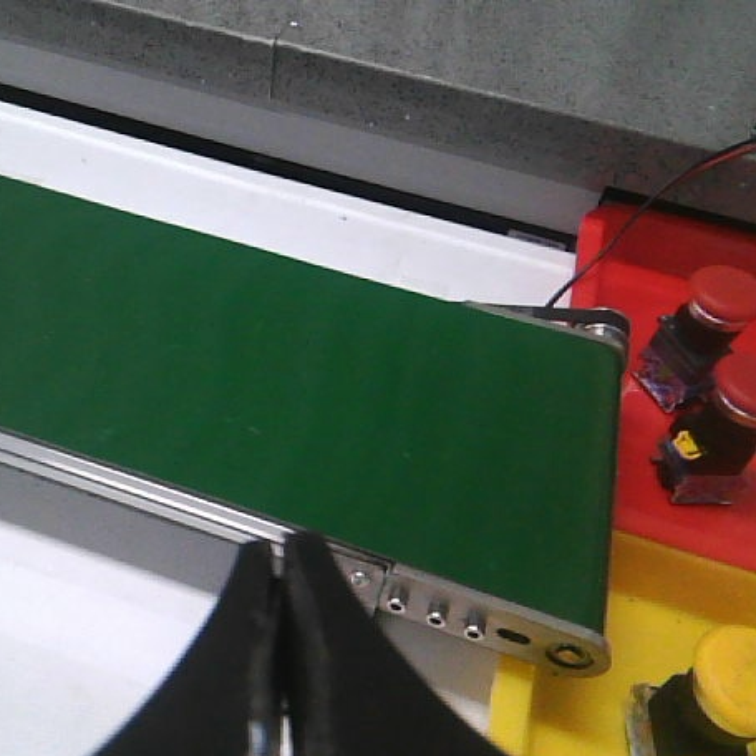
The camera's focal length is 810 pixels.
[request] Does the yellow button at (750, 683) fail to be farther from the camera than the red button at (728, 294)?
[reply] yes
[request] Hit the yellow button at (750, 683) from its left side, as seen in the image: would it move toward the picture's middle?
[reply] no
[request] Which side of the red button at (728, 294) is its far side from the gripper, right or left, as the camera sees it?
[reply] right
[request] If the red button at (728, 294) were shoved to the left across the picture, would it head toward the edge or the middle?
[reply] the middle
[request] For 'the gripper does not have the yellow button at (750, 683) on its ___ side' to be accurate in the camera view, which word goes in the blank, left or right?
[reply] left
